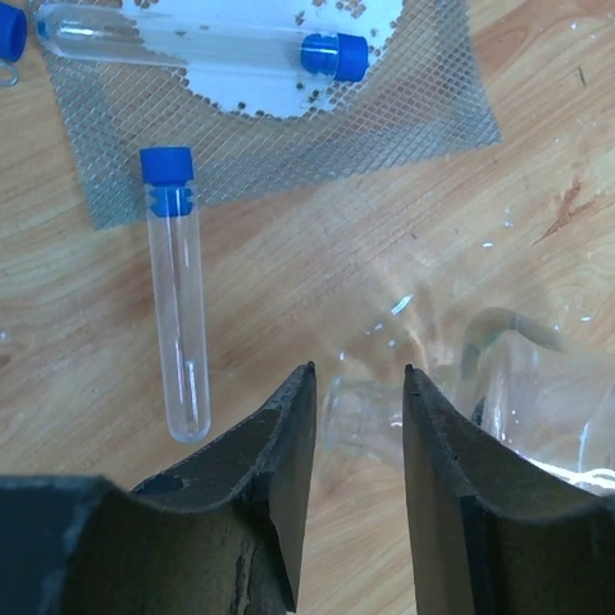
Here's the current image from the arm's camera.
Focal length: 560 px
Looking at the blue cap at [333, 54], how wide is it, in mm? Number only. 11
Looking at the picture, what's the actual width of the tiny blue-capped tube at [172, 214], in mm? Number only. 13
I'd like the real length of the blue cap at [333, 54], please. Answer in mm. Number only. 19
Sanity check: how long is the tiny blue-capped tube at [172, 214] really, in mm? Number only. 87
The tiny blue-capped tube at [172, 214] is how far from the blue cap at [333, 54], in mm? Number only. 64
